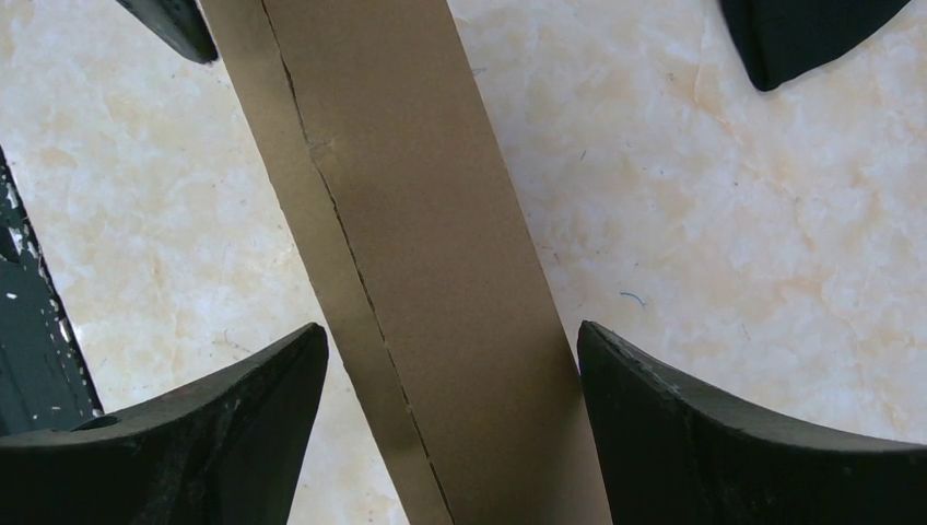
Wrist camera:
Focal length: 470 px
Going 20 cm along the direction the fingers point: short of the black cloth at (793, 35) still? True or false? True.
I need the distance from the fingertips to the cardboard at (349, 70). Use centimeters. Leave out the unit. 8.0
how far is the black cloth off the gripper centerline, left or right in centimeters? Leave out the unit. Use signs: + is right. 22.8
